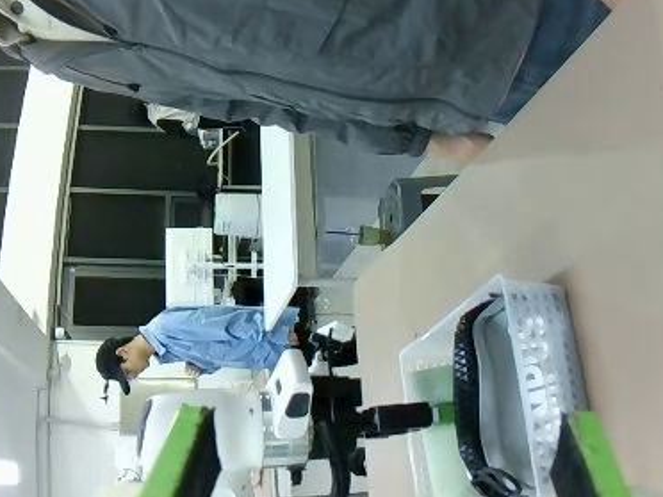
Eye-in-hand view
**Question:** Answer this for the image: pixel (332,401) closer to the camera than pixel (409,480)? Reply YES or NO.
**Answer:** YES.

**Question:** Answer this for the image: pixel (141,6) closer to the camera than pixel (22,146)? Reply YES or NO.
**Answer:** YES.

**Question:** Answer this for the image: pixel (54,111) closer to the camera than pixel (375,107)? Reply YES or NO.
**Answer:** NO.

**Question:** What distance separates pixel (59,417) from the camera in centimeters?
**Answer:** 503.1

